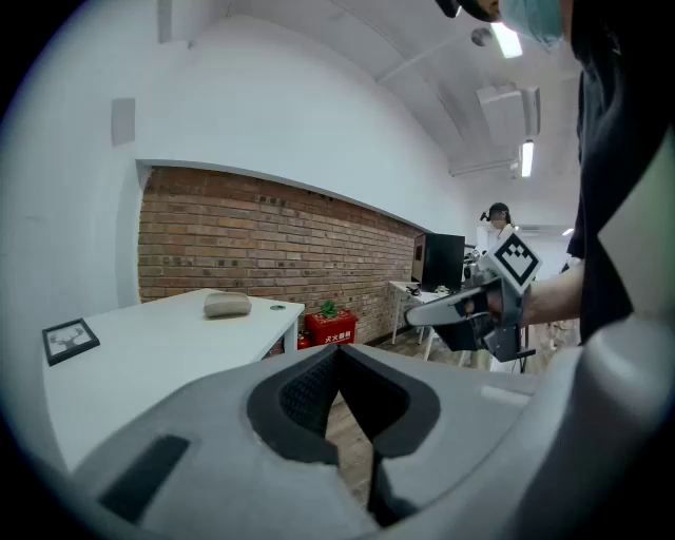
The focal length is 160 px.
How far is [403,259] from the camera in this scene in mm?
1858

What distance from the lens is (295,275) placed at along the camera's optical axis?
109.3cm

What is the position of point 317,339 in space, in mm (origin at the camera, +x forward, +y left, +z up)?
(1004, 130, -472)

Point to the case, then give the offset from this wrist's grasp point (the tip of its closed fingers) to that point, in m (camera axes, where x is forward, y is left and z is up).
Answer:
[226,305], offset (0.347, 0.375, -0.069)

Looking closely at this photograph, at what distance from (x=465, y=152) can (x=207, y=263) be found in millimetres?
4120

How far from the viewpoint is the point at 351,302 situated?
1.419m

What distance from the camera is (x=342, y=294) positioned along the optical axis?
1349mm

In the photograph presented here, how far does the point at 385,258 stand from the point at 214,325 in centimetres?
155.5

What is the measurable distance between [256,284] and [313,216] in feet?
2.022

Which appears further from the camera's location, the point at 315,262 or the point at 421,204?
the point at 421,204

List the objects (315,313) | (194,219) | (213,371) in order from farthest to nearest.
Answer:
1. (315,313)
2. (194,219)
3. (213,371)

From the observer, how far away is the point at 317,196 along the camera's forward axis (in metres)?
1.133

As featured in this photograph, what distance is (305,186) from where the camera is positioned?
0.960m

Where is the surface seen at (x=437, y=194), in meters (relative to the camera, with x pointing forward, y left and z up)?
(2.114, -1.551, 1.152)

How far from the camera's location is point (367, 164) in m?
1.226

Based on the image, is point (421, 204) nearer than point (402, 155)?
No

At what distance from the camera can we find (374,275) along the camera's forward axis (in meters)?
1.574

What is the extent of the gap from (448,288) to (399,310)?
78.5 cm
